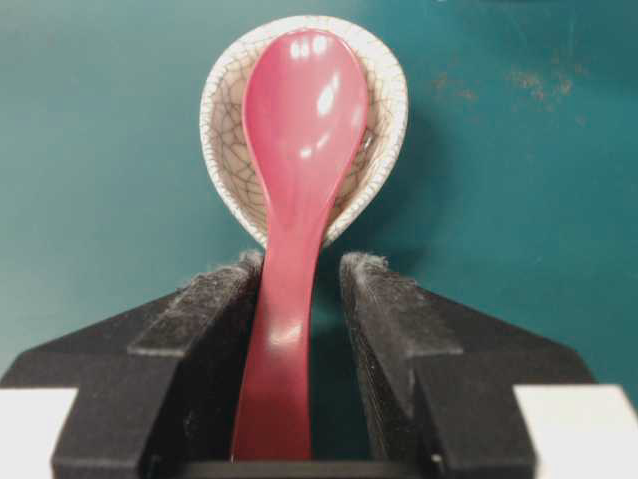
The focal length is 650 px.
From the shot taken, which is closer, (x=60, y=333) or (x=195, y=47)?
(x=60, y=333)

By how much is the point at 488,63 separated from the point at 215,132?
0.365 feet

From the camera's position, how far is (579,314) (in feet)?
0.620

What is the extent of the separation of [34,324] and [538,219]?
6.23 inches

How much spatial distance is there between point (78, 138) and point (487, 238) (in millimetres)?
145

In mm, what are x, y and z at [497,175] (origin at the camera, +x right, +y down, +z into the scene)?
(59, -21, 217)

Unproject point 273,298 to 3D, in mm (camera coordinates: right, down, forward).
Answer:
(-11, 15, 162)

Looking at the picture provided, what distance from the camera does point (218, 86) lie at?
20.3 cm

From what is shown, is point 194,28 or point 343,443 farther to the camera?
point 194,28

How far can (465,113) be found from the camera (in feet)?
0.763

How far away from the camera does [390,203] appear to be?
0.699 ft

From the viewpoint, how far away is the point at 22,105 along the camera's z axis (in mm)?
240

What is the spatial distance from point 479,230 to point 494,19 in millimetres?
100

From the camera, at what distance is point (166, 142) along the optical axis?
9.01 inches

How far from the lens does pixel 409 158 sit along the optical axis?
0.730 ft

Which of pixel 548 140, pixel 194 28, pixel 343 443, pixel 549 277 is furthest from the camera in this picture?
pixel 194 28

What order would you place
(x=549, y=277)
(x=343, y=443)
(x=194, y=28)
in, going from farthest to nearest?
1. (x=194, y=28)
2. (x=549, y=277)
3. (x=343, y=443)

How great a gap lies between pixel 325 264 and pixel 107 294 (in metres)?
0.067

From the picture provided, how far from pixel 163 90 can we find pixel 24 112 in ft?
0.167

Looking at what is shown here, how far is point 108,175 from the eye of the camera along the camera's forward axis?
22.2 cm

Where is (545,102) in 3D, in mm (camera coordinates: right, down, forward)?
(81, -49, 234)

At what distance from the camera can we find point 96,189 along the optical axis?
219mm

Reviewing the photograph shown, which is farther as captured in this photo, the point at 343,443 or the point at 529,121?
the point at 529,121
